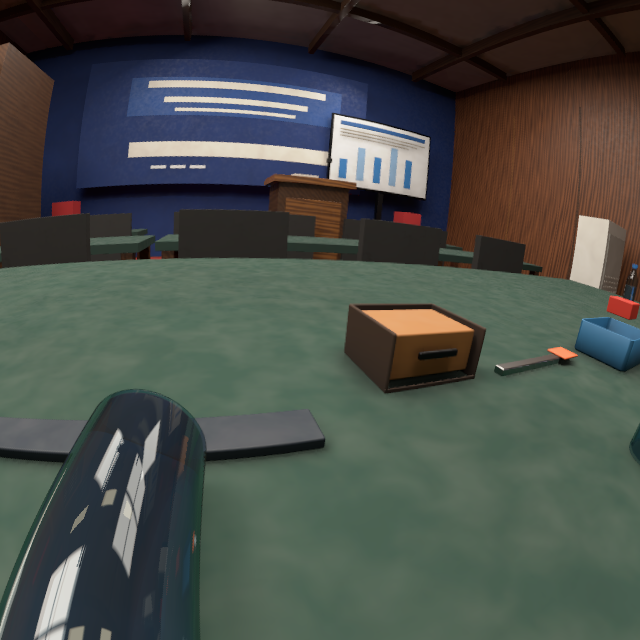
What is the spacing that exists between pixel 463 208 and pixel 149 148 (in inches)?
238.98

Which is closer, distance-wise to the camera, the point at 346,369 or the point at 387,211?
the point at 346,369

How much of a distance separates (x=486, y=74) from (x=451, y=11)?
220.2cm

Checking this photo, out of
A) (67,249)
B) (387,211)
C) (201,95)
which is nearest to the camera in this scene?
(67,249)

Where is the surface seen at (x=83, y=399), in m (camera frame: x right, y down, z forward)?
(-0.206, 0.069, 0.233)

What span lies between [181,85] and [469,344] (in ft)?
19.10

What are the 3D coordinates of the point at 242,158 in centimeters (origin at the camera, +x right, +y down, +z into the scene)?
(-124.8, -260.1, 483.2)

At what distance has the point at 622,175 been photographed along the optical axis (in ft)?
9.69

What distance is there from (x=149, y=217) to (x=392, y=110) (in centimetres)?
503.5

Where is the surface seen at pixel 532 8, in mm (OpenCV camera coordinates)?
(2774, -4066, 2304)

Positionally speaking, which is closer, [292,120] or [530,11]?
[530,11]

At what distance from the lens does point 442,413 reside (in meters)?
0.27

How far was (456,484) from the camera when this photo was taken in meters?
0.19

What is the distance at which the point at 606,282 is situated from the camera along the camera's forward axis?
290.3 centimetres

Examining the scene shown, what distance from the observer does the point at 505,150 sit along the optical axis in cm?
499.3

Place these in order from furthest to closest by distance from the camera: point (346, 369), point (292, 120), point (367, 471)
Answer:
point (292, 120) → point (346, 369) → point (367, 471)

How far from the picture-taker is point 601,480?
170 millimetres

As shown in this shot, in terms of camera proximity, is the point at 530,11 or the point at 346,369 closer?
the point at 346,369

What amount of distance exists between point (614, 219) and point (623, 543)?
5.27m

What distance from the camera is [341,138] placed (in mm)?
5095

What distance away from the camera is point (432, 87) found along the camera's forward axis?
18.749 feet

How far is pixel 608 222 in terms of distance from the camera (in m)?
2.67

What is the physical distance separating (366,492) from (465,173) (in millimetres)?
7397
